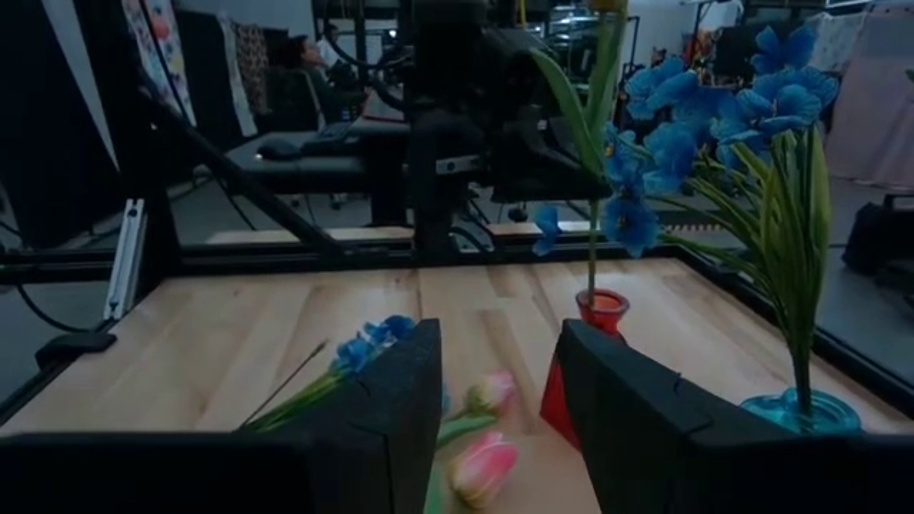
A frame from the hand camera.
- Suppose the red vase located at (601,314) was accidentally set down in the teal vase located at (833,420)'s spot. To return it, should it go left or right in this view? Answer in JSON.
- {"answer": "left"}
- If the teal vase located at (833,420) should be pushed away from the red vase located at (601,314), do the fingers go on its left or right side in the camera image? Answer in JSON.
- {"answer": "left"}
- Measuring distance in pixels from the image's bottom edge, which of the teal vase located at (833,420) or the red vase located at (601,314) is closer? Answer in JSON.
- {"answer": "the teal vase"}
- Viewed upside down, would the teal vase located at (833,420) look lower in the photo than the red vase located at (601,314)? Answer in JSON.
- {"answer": "no"}
